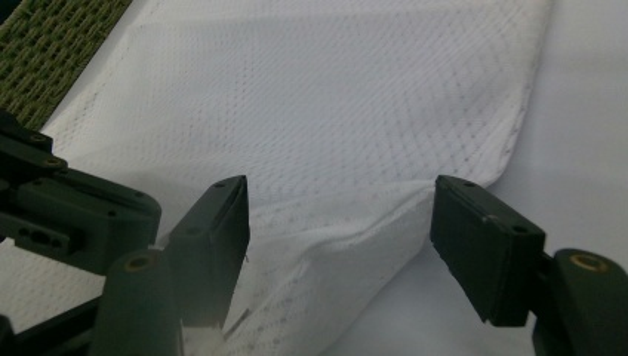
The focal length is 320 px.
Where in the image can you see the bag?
(332, 111)

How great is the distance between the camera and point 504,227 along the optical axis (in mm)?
71

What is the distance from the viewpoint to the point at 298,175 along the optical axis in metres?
0.181

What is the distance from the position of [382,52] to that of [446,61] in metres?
0.039

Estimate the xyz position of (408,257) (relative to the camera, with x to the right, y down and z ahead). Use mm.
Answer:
(41, 34, 139)

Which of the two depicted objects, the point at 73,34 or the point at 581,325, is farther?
the point at 73,34

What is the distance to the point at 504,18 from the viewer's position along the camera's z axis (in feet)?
0.565

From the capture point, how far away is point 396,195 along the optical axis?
0.454 ft

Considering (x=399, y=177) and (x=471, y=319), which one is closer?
(x=471, y=319)

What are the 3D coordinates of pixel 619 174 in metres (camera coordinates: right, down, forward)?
(0.118, -0.002, 0.123)

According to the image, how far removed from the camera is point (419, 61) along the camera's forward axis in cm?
18.4

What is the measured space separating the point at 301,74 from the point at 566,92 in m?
0.145

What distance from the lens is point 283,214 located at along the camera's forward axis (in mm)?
169

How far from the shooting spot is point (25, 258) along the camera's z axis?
9.85 inches

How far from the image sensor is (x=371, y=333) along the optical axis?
13.8 centimetres

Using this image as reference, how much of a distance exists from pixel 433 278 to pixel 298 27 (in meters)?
0.193

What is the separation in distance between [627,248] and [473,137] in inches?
2.73

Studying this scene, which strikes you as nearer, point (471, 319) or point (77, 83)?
point (471, 319)
